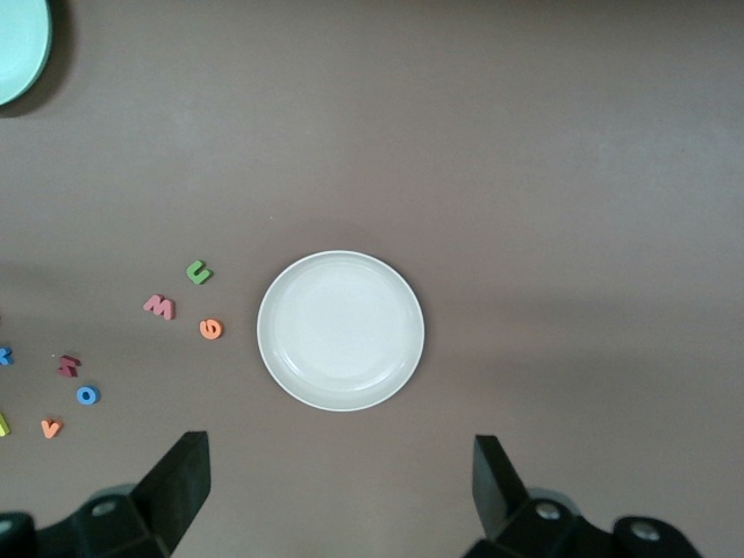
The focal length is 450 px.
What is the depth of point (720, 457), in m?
0.568
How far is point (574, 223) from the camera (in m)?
0.525
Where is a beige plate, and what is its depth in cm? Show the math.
Pixel: (342, 331)
Opposite edges: (257, 331), (424, 331)
Span in pixels = 424 − 257 = 167 px
Physical span ≈ 20.1 cm
Depth = focal length × physical span / span in pixels = 450 × 20.1 / 167 = 54.2 cm
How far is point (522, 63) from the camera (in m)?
0.497
